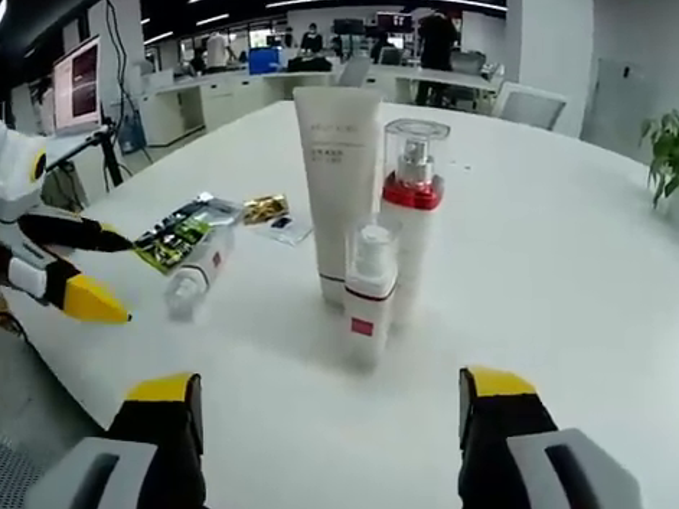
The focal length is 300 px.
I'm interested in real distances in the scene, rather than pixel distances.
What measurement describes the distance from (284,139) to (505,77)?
9.227 ft

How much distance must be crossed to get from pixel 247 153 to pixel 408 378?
58.6 cm

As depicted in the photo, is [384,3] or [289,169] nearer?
[289,169]

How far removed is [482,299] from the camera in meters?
0.283

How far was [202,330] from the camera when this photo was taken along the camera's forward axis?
0.261 m

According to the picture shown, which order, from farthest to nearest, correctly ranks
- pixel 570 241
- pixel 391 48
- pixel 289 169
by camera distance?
pixel 391 48 → pixel 289 169 → pixel 570 241

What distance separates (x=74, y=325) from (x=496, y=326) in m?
0.457

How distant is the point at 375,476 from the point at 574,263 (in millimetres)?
349

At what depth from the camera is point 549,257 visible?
0.327 metres

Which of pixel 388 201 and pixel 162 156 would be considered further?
pixel 162 156

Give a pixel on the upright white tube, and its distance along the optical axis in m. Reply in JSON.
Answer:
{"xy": [338, 191], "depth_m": 0.215}

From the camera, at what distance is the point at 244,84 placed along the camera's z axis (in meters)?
2.405

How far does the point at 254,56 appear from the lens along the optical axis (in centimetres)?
240.8

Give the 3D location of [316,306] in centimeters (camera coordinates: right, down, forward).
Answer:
(-2.2, 4.9, 28.6)

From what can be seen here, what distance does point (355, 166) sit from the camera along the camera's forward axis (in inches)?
7.96

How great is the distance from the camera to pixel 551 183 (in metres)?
0.499

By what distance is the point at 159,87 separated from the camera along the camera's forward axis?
109.90 inches

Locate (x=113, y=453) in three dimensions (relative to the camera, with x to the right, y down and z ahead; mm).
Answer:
(-57, 52, 49)
